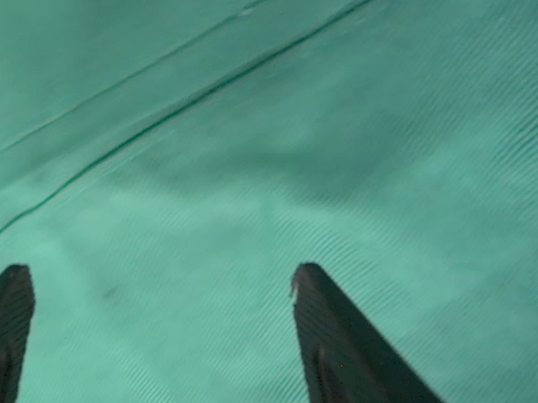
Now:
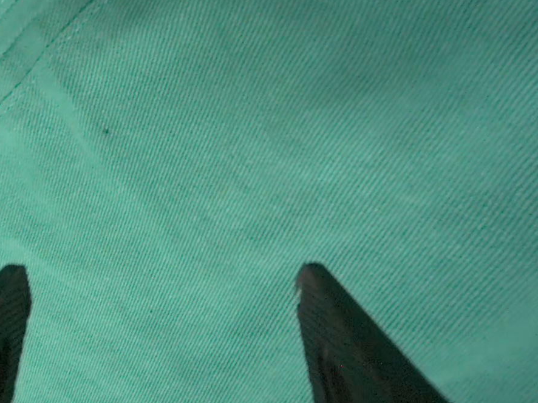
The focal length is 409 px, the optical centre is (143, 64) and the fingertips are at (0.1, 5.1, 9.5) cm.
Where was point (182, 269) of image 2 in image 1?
out of view
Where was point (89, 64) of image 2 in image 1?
[98, 222]
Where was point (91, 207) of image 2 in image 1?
[79, 365]
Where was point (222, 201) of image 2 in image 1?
[238, 364]
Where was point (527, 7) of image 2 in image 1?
out of view
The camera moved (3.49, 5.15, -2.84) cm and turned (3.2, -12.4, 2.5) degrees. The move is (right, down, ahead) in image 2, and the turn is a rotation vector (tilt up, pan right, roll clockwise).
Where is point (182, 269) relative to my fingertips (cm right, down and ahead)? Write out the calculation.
In image 1: out of view, so can't triangulate
Depth by eye: about 15.8 cm
Right of the camera: about 1.5 cm
Down from the camera: about 7.4 cm
From the fingertips = (right, down, depth) - fingertips = (1.5, 7.4, 15.8) - (0.1, 5.1, 9.5) = (1.4, 2.3, 6.3) cm
Would closing now pinch that exact spot? no
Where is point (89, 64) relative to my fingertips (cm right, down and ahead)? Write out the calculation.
In image 1: (98, 222)
Lens distortion: small
Corrected for the turn = (98, 222) rotated by (-3.2, 12.4, -2.5) degrees = (194, 249)
Shift in y = 249 - 64 = 185 px
Pixels from centre = 249 - 64 = 185 px
Depth = (focal length * move down - pixels from centre * move ahead) / shift = (409 * 5.15 - 185 * (-2.84)) / 185 = (2106.35 - (-525.4)) / 185 = 2631.75 / 185 = 14.2 cm
Right of the camera = (x - centre x) * depth / focal length = (89 - 143) * 14.2 / 409 = -1.9 cm
Down from the camera = (y - centre y) * depth / focal length = (64 - 64) * 14.2 / 409 = 0.0 cm
From the fingertips = (right, down, depth) - fingertips = (-1.9, 0.0, 14.2) - (0.1, 5.1, 9.5) = (-2.0, -5.1, 4.7) cm
Would closing now pinch that exact spot? no
